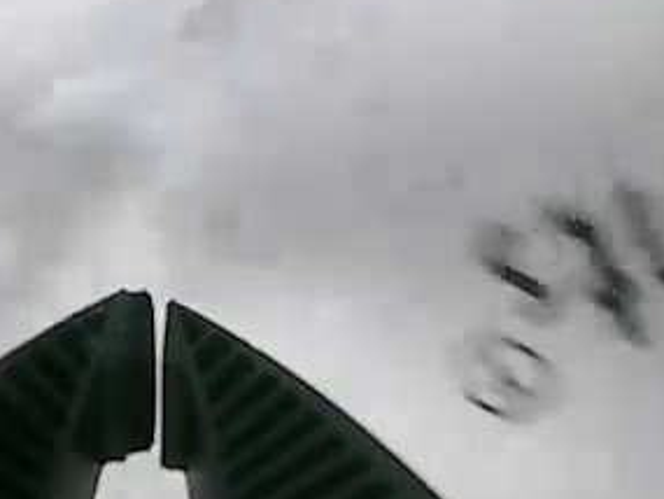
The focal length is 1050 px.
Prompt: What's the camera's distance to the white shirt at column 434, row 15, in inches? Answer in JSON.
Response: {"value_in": 5.8}

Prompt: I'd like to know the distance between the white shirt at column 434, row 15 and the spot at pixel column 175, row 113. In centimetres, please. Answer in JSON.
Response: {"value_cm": 4.1}

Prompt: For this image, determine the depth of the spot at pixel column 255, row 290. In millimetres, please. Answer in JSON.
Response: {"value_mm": 174}

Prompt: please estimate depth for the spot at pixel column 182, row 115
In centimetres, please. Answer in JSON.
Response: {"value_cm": 15.5}

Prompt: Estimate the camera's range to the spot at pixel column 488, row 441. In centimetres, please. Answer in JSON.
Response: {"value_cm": 19.2}

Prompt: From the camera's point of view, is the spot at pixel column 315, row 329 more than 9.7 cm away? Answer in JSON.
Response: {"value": true}

